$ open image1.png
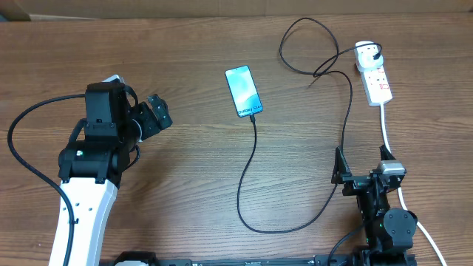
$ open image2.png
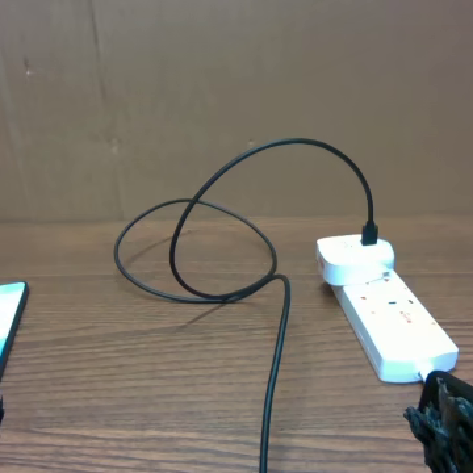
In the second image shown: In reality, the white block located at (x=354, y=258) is 0.049 m wide.
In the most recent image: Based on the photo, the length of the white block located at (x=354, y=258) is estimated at 0.071 m.
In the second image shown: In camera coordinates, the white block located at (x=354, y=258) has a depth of 0.404 m.
